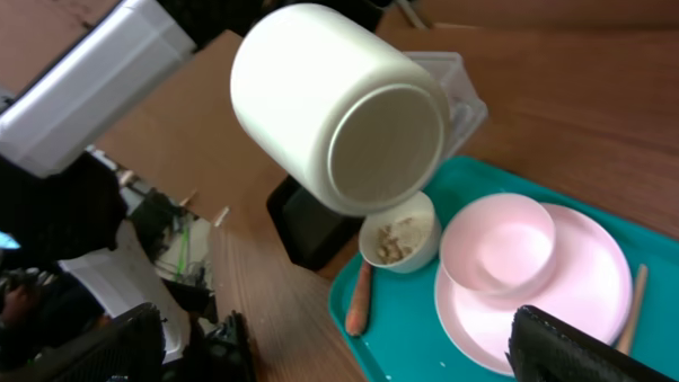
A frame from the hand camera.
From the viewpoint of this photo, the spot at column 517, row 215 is 16.2 in away.
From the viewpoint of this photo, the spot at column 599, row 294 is 13.0 in away.
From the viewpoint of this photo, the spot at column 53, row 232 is 12.6 in away.
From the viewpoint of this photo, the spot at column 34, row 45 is 28.3 in away.
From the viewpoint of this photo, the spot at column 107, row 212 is 13.7 in away.
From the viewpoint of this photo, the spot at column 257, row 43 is 5.5 in away.
